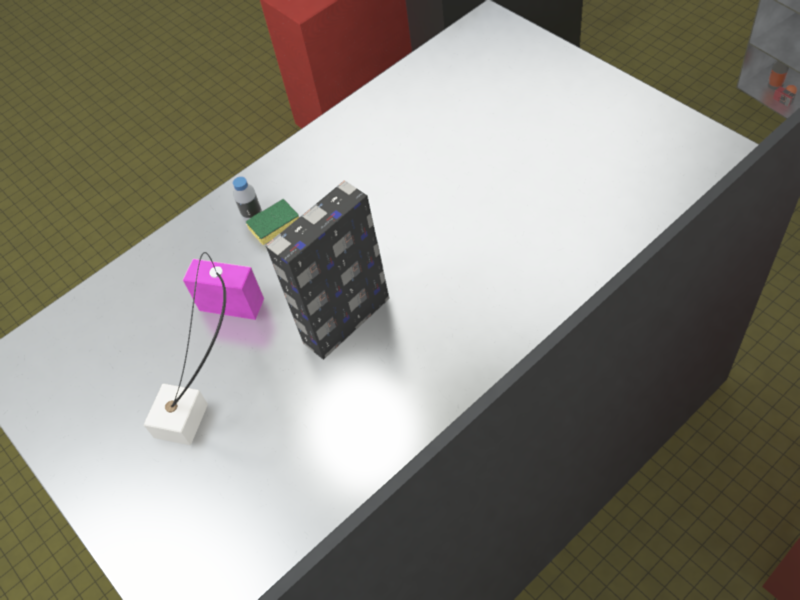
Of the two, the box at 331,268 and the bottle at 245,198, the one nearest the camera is the box.
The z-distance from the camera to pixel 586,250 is 1.72 m.
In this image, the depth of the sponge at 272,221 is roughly 1.83 m.
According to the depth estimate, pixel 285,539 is 1.45 m from the camera.
